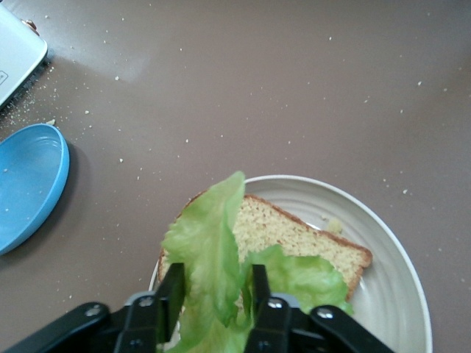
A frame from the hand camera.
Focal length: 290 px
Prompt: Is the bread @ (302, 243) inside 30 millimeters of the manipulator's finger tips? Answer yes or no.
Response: no

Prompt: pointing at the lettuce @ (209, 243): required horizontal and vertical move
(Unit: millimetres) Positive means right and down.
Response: (-4, -27)

